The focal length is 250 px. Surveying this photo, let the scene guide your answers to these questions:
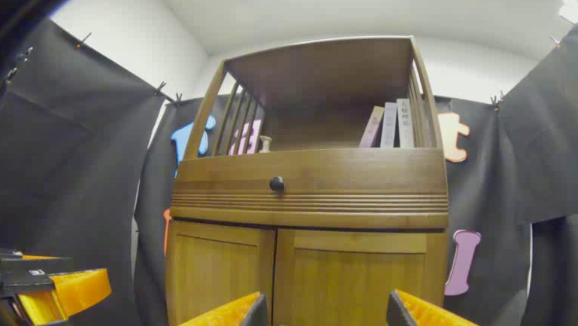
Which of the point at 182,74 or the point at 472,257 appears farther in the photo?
the point at 182,74

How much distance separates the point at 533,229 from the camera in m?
0.583

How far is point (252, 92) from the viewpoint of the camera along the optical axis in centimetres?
88.1

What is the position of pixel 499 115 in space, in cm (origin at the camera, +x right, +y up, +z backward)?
(109.5, 35.9, -90.9)

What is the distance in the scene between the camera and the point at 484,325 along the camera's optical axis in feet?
1.786

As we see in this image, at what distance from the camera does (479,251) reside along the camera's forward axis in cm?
71.2

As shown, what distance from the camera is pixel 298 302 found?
12.71 inches

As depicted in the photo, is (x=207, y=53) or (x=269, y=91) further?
(x=207, y=53)

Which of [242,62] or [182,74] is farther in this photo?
[182,74]

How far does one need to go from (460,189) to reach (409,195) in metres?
0.771

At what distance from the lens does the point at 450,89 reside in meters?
1.083

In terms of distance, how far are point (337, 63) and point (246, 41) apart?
167.8cm

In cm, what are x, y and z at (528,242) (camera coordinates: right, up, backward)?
(104.4, -34.6, -60.0)

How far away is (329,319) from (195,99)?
132.6 cm

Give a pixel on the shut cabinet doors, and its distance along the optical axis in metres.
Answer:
(303, 316), 0.310 metres

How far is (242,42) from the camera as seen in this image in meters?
1.978

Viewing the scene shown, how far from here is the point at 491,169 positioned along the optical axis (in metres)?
0.827

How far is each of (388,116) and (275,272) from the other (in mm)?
589
